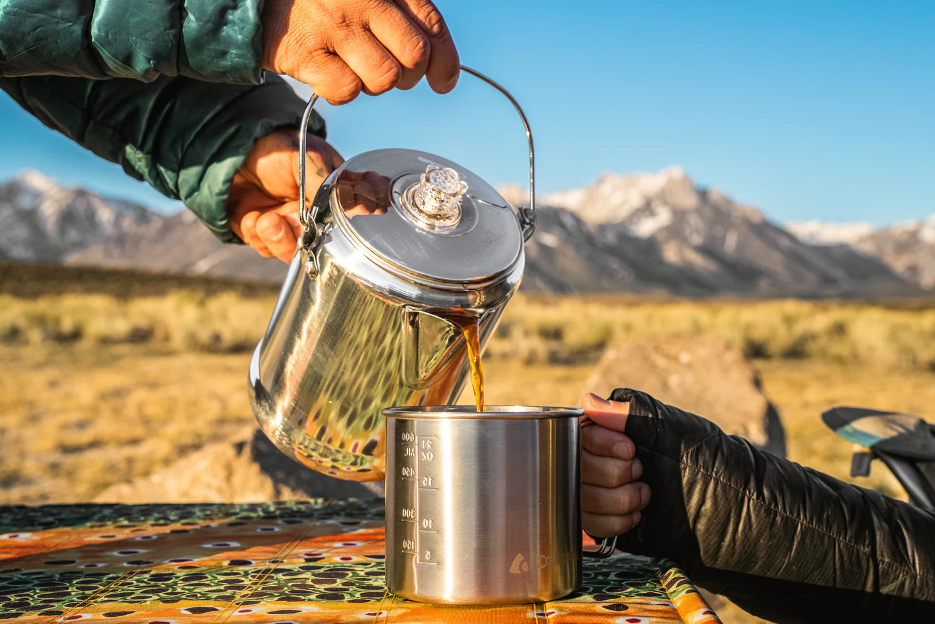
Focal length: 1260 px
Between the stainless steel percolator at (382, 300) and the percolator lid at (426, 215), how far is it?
0.056 m.
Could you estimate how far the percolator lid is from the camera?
0.706 m.
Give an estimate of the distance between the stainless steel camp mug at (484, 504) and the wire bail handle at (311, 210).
0.250 m.
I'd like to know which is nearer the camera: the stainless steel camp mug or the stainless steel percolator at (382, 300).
The stainless steel camp mug.
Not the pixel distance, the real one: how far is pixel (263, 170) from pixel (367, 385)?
0.254 m.
